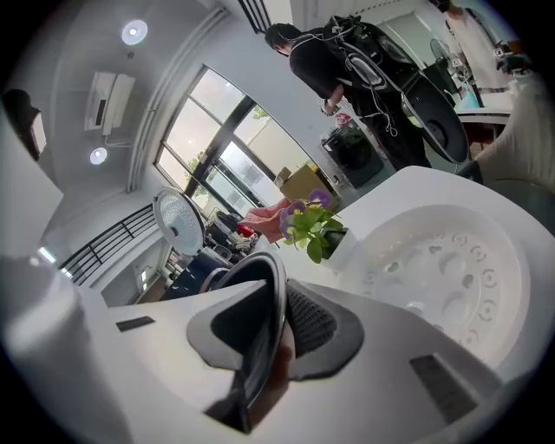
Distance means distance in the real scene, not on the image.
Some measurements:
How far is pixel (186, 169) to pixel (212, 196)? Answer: roughly 124.2 centimeters
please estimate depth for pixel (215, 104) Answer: Depth: 245.4 centimeters.
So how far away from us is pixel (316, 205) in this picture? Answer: Depth: 19.1 centimeters.
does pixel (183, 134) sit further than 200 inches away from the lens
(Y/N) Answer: N.
